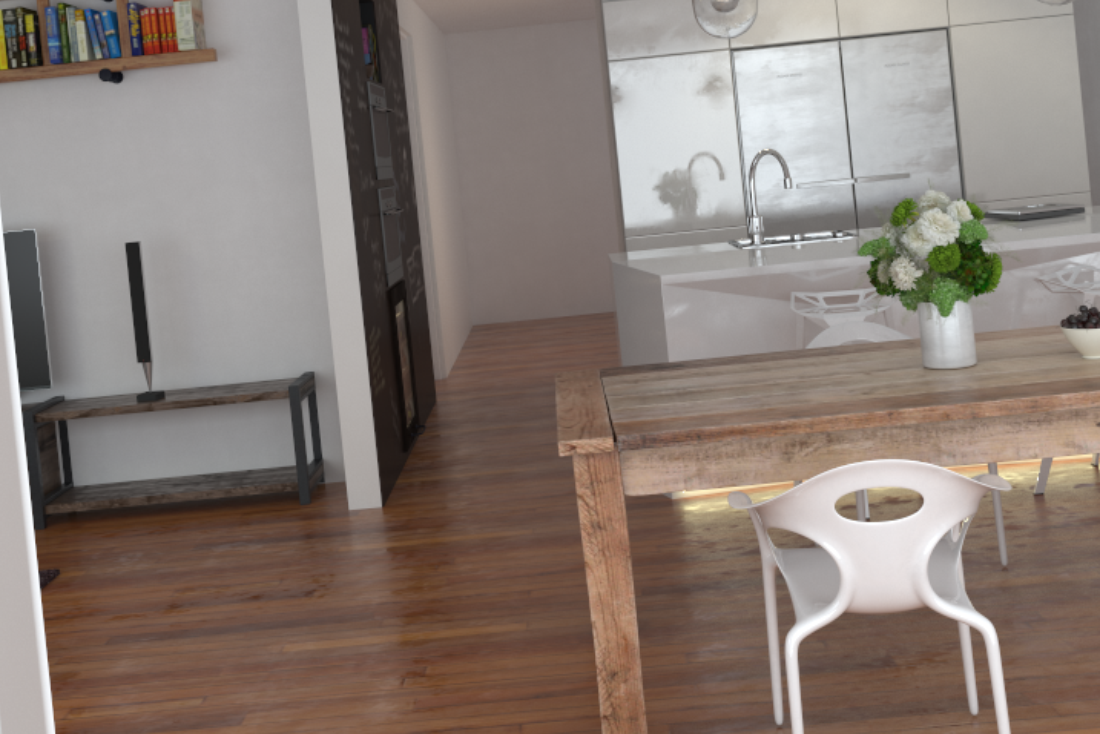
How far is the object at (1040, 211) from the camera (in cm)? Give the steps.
Endpoints: (984, 215), (1085, 208)
Actual span ≈ 42.9 cm
Span in the image = √((1085 − 984)² + (215 − 208)²) = 101 px
Focal length ≈ 1360 px
Distance from the camera = focal length × actual span / span in the image = 1360 × 42.9 / 101 = 577.7 cm
